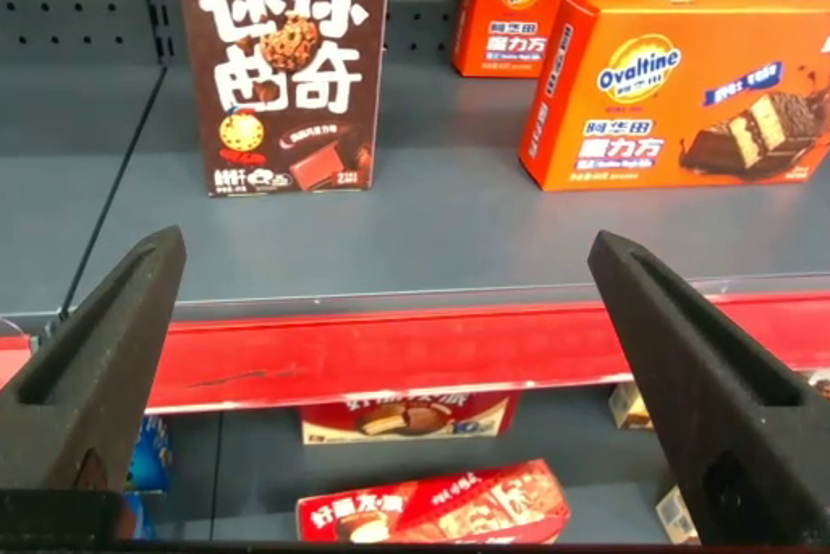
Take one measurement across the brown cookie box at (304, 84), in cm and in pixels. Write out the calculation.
Real size ~ 9.4 cm
Endpoints: (196, 84), (379, 84)
Size in the image = 379 - 196 = 183 px
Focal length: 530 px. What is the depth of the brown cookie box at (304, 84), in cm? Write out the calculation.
Depth = focal length * real size / size in the image = 530 * 9.4 / 183 = 27.2 cm
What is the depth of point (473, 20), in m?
0.421
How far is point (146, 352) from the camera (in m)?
0.101
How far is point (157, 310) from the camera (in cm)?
10.7
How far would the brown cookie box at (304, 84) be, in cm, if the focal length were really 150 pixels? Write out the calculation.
Depth = focal length * real size / size in the image = 150 * 9.4 / 183 = 7.7 cm
